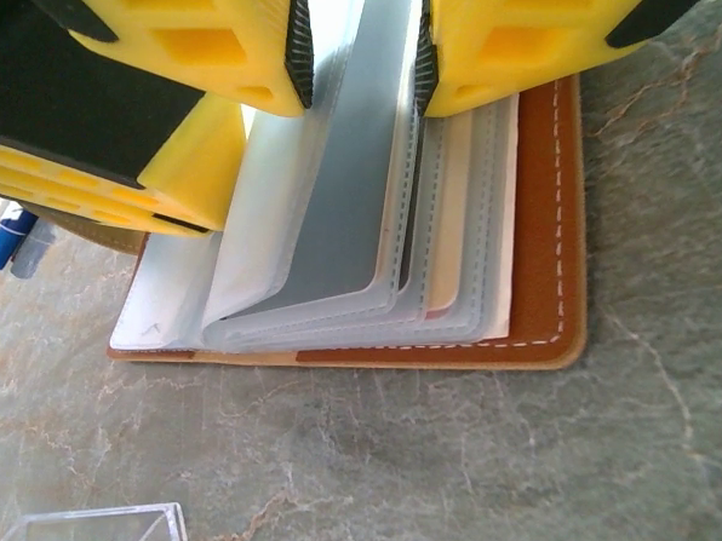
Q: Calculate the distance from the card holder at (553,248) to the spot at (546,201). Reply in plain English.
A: Straight-line distance, the card holder at (553,248) to the spot at (546,201): 0.009 metres.
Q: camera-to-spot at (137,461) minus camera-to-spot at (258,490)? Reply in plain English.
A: Relative to the camera, the spot at (137,461) is deeper than the spot at (258,490) by 0.037 metres.
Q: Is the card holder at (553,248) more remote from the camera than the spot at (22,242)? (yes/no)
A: no
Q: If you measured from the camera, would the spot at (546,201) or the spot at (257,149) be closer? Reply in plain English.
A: From the camera's viewpoint, the closer of the spot at (546,201) and the spot at (257,149) is the spot at (546,201).
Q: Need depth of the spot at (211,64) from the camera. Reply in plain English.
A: The distance between the lens and the spot at (211,64) is 0.071 metres.
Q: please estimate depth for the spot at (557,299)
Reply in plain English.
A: Looking through the camera, the spot at (557,299) is about 0.071 metres away.
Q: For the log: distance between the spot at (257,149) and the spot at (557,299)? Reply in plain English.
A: The distance from the spot at (257,149) to the spot at (557,299) is 0.081 metres.
